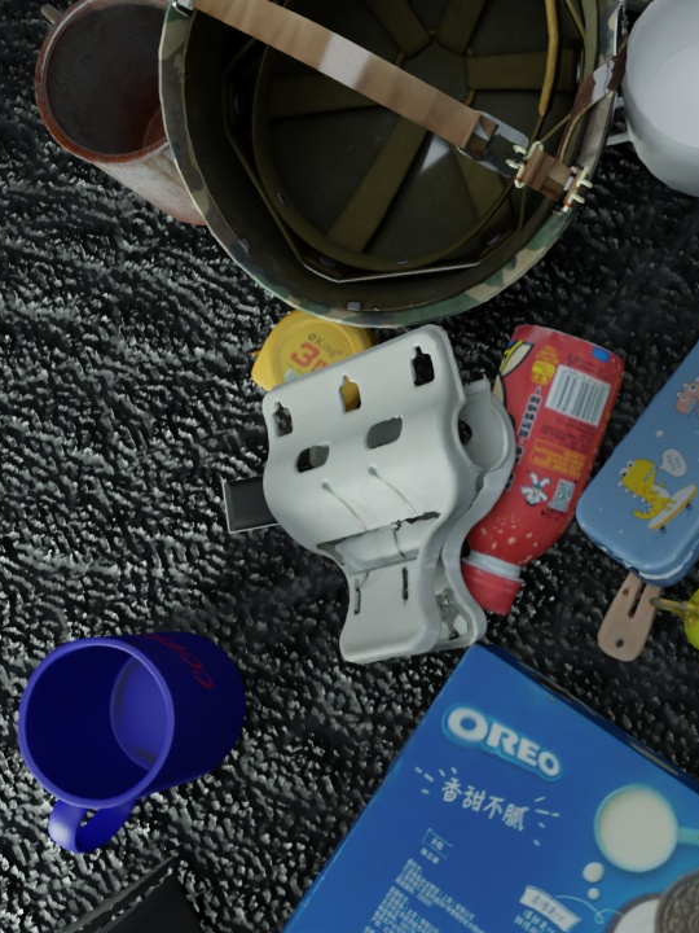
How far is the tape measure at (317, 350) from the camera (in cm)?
62.4
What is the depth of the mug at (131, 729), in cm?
59.4
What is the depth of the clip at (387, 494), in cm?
56.4
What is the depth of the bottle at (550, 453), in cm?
58.5
